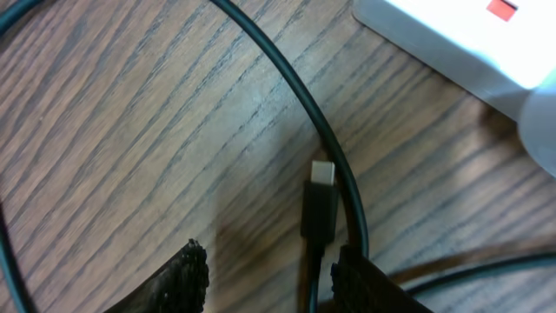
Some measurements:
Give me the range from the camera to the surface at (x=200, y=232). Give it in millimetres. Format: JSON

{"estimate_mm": 124}

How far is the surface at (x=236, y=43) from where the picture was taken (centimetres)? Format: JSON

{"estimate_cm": 11.5}

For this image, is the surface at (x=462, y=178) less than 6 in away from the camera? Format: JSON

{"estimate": true}

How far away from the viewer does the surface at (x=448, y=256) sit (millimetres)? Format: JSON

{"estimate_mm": 112}

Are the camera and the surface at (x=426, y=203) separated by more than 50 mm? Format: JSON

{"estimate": true}

